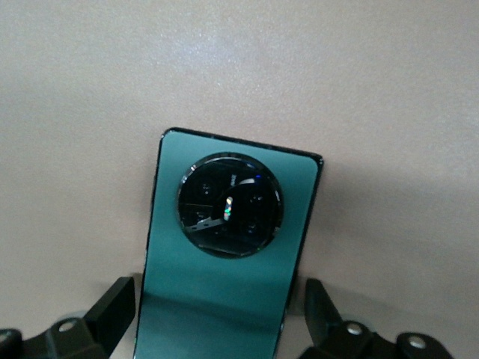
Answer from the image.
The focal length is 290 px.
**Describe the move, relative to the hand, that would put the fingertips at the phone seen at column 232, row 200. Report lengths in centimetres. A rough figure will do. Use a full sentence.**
Relative to the jaws and in their own frame, the phone is 1 cm to the right, 6 cm up and 3 cm back.

